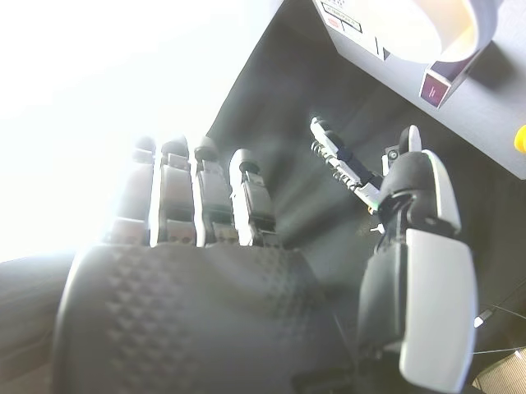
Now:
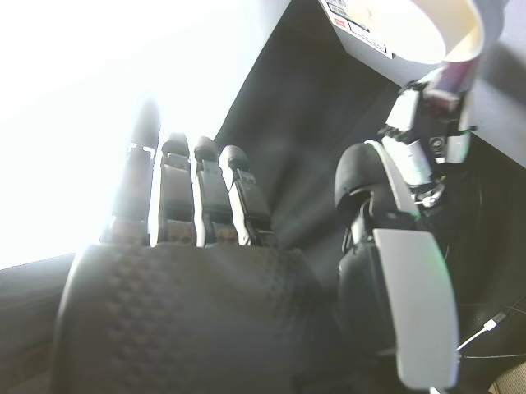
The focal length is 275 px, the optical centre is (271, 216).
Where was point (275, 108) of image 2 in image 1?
[269, 106]
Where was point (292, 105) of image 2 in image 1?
[286, 103]
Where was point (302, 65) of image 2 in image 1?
[295, 63]
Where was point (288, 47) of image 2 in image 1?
[281, 45]
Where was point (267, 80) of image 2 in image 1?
[261, 77]
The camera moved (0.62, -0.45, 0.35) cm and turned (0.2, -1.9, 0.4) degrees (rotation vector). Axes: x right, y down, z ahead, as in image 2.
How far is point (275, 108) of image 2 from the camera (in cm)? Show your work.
Same point in image 1: (269, 106)
Lens distortion: small
Without the rotation = (269, 106) rotated by (-0.2, 1.9, -0.4) degrees = (277, 107)
Parallax in x = 277 − 275 = 2 px, too small to triangulate
Depth by eye ≈ 92.2 cm
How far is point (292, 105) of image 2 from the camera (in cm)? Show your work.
Same point in image 1: (286, 103)
Lens distortion: small
Without the rotation = (286, 103) rotated by (-0.2, 1.9, -0.4) degrees = (294, 104)
Parallax in x = 294 − 292 = 2 px, too small to triangulate
Depth by eye ≈ 90.6 cm
